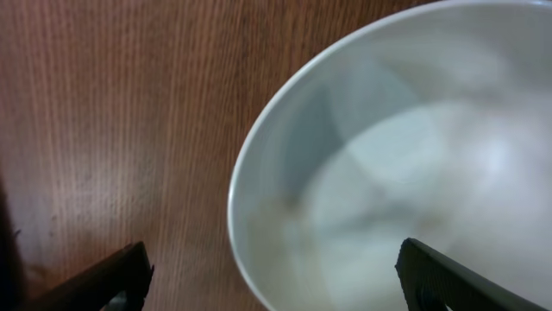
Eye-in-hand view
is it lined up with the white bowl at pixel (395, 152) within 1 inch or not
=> no
